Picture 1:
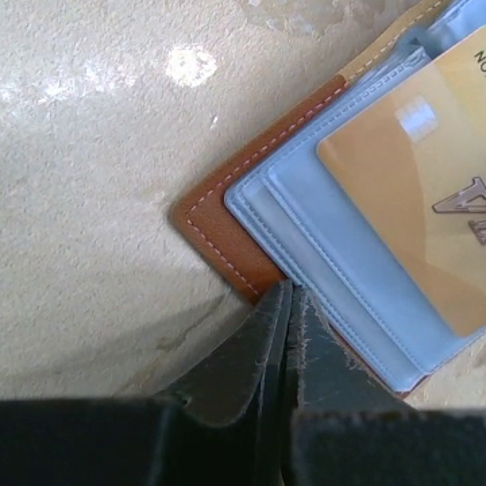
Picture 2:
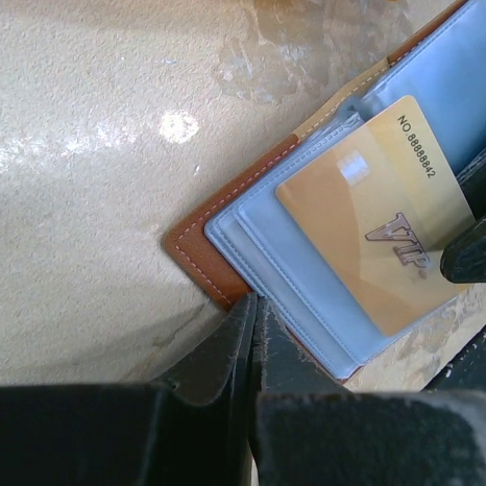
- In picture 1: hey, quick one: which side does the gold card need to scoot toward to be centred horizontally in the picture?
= left
